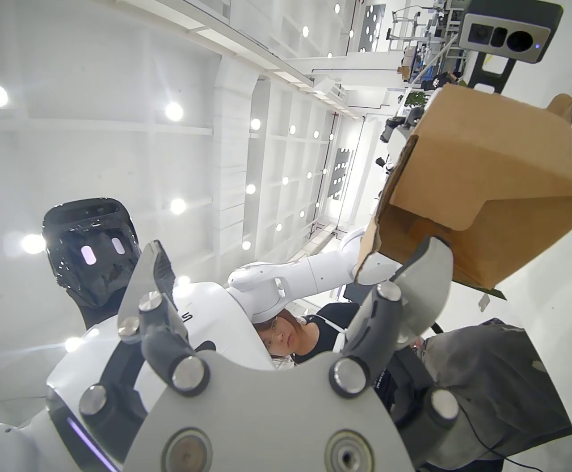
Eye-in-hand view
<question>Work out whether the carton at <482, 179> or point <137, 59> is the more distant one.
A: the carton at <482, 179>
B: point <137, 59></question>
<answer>B</answer>
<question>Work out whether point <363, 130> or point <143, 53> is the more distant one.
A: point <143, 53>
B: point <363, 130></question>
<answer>B</answer>
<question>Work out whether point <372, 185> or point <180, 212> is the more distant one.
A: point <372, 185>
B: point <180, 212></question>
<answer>A</answer>
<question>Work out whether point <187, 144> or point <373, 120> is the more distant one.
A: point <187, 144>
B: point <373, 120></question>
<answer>B</answer>
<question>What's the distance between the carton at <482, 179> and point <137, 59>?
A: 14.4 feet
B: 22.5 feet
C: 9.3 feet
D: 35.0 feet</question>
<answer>A</answer>
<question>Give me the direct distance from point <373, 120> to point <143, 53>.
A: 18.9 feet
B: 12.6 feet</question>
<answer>A</answer>
